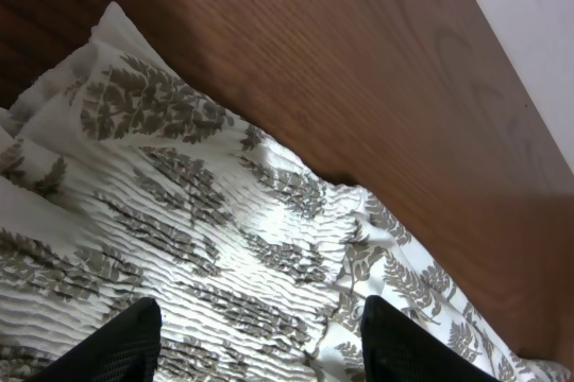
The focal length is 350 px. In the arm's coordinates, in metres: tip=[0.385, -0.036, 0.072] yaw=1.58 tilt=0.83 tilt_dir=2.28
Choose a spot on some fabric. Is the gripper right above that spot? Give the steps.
Fabric: at (139, 200)
Where the gripper would land: (147, 273)
Error right in the image: about -0.004 m
Error up in the image: about 0.032 m
Image right, in the arm's axes = (cos(yaw), sin(yaw)) = (cos(1.58), sin(1.58)) = (-0.009, 1.000)
Image up, in the arm's axes = (-sin(yaw), cos(yaw)) = (-1.000, -0.009)
Move = error right * image right + error up * image up = -0.004 * (-0.009, 1.000) + 0.032 * (-1.000, -0.009) = (-0.032, -0.004) m
Goal = tip + move = (0.385, -0.036) + (-0.032, -0.004) = (0.353, -0.040) m
Distance to move = sqrt((-0.032)^2 + (-0.004)^2) = 0.032 m
Lined up (within 0.02 m)? 0.032 >= 0.02, so no
